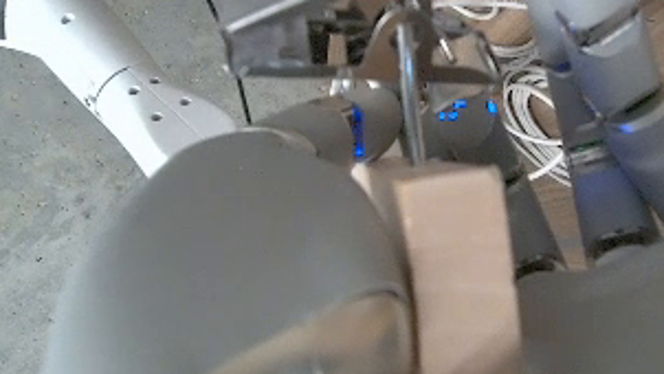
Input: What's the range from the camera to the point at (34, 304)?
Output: 80.1 cm
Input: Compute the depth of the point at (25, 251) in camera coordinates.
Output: 80.8 cm
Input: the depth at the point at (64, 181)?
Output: 82.4 cm
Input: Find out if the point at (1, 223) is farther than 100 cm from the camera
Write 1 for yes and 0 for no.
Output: 0
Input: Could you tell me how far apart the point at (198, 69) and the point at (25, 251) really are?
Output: 34.3 cm
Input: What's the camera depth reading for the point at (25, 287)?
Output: 80.3 cm
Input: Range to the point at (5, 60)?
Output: 83.1 cm
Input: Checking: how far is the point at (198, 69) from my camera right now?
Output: 85.9 cm
